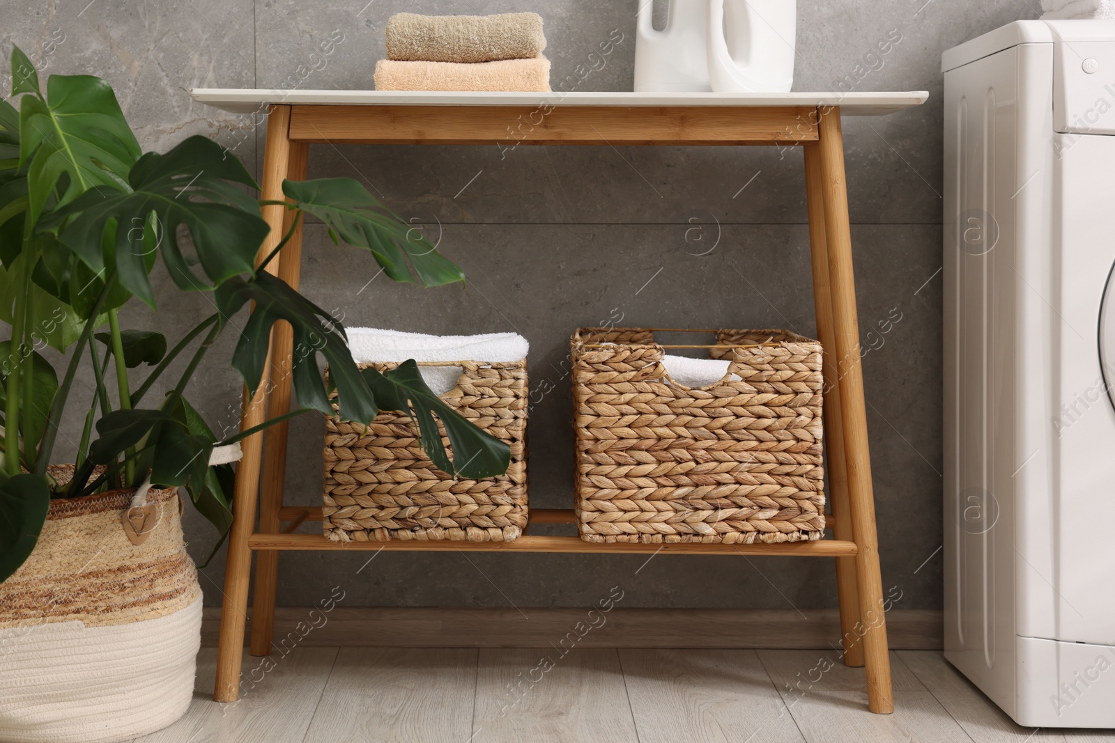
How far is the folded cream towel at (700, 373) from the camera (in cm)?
116.6
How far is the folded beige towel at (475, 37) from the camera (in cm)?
124.7
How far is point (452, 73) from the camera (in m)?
1.23
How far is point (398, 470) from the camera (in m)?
1.16
